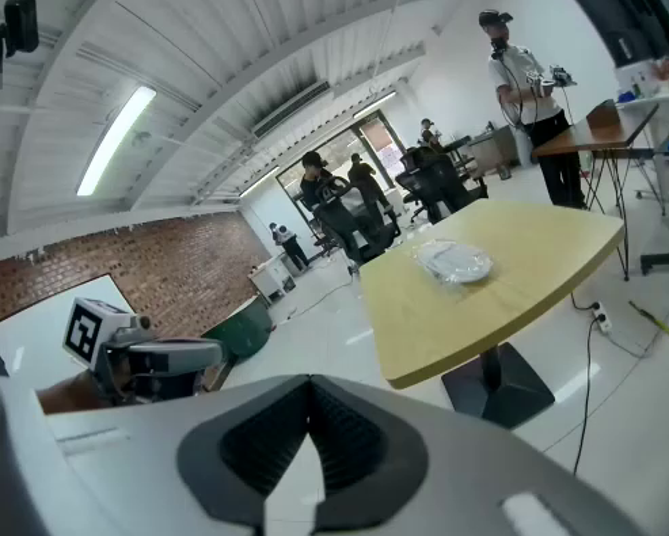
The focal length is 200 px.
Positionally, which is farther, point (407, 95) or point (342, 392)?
point (407, 95)

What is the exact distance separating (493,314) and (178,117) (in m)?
2.94

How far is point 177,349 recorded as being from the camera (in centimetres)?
18.4

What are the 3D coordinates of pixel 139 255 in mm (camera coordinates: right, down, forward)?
(-2396, -173, 1893)

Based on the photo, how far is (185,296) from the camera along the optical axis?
239.7cm

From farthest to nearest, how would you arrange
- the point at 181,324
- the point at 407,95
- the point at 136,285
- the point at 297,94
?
the point at 407,95, the point at 297,94, the point at 181,324, the point at 136,285

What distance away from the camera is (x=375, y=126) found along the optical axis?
14.870 ft

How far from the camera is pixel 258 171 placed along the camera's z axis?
4401 mm

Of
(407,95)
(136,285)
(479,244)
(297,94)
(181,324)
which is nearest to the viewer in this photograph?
(479,244)

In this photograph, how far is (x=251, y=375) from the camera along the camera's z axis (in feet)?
7.25

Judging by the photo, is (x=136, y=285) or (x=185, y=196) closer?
(x=136, y=285)

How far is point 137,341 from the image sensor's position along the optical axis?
0.594 ft

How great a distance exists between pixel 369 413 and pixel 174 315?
114.17 inches

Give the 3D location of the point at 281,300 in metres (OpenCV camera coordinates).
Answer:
(-1.089, 0.674, 4.103)

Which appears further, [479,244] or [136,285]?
[136,285]

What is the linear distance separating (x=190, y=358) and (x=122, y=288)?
8.176ft

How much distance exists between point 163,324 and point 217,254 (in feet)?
6.19

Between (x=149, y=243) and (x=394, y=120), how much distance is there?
5642 millimetres

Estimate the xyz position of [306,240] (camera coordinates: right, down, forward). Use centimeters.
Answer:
(-70.0, -67.7, 501.9)

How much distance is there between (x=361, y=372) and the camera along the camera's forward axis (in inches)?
59.20

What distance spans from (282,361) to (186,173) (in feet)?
10.07

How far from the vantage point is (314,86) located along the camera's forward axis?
2445 millimetres

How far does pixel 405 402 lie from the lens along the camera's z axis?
0.07 metres
